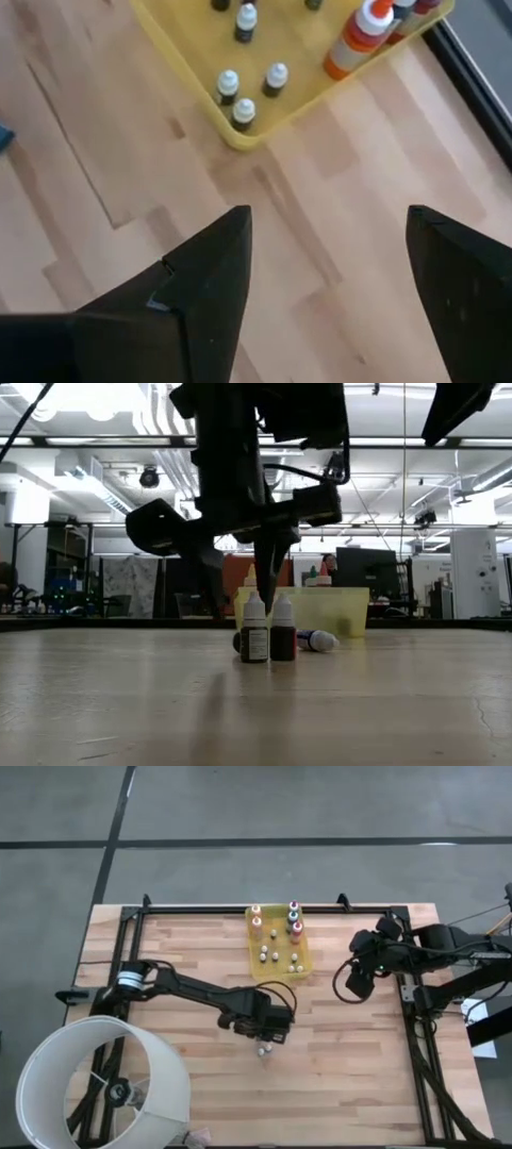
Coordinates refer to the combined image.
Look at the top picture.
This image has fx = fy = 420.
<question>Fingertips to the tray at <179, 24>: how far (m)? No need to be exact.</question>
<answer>approx. 0.34m</answer>
